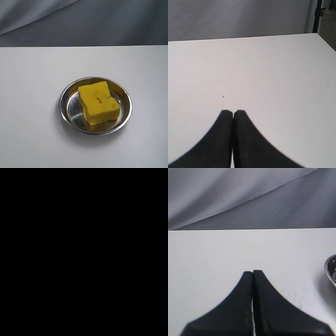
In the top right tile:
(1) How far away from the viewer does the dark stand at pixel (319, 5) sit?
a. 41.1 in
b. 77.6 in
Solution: a
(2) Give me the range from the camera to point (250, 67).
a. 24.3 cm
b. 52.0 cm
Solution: b
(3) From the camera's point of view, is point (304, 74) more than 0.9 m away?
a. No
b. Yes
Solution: a
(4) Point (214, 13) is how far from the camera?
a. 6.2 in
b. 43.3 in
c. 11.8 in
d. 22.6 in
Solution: b
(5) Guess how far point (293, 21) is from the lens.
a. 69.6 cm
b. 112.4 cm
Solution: b
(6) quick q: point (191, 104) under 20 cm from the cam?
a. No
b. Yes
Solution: a
